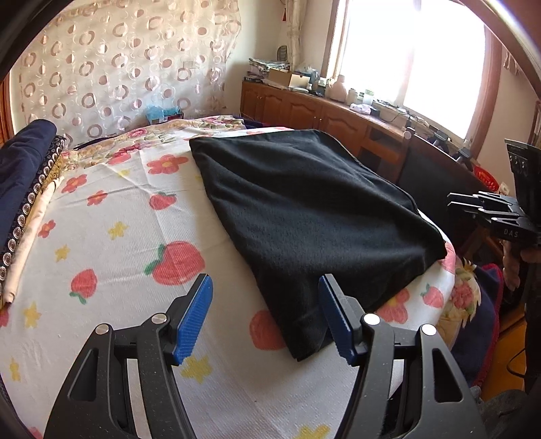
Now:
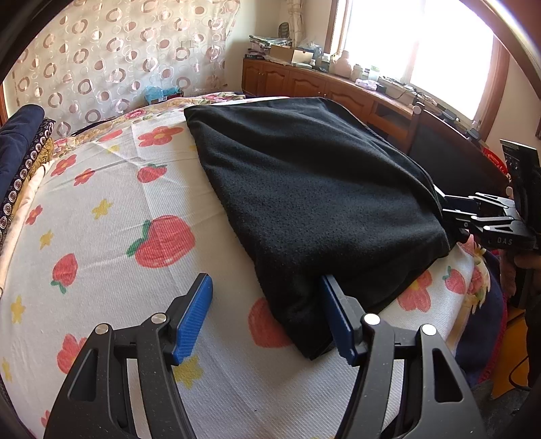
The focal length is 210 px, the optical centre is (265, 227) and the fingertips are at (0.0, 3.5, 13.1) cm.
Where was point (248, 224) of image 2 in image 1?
[251, 246]
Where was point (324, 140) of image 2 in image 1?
[315, 176]
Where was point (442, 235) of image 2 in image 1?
[418, 257]
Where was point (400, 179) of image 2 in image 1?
[384, 207]
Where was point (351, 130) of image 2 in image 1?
[341, 164]
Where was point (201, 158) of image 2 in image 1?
[207, 189]
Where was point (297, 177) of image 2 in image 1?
[291, 209]
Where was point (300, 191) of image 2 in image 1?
[294, 222]
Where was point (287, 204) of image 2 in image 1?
[282, 232]
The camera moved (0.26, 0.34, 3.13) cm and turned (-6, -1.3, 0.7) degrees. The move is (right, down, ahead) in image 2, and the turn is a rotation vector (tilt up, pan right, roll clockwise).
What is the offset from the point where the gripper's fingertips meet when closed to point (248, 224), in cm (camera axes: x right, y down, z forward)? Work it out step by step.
Same point in image 1: (251, 246)
Lens distortion: small
Corrected for the turn = (251, 246) rotated by (6, 1.3, -0.7) degrees = (256, 224)
Disparity in x = 256 - 248 = 8 px, too small to triangulate
Depth ~ 13.7 cm
Right of the camera = (x - centre x) * depth / focal length = (248 - 265) * 13.7 / 210 = -1.1 cm
Down from the camera = (y - centre y) * depth / focal length = (224 - 227) * 13.7 / 210 = -0.2 cm
Offset = (right, down, depth) - fingertips = (-1.1, -0.2, 13.7) - (0.0, 3.5, 13.1) = (-1.1, -3.7, 0.6) cm
Between the fingers? no
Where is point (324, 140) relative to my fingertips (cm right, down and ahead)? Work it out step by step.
Same point in image 1: (315, 176)
Lens distortion: too large to triangulate
Depth ~ 19.0 cm
Right of the camera ~ 5.8 cm
Down from the camera ~ -8.6 cm
Offset = (right, down, depth) - fingertips = (5.8, -8.6, 19.0) - (0.0, 3.5, 13.1) = (5.8, -12.1, 5.9) cm
Between the fingers? no
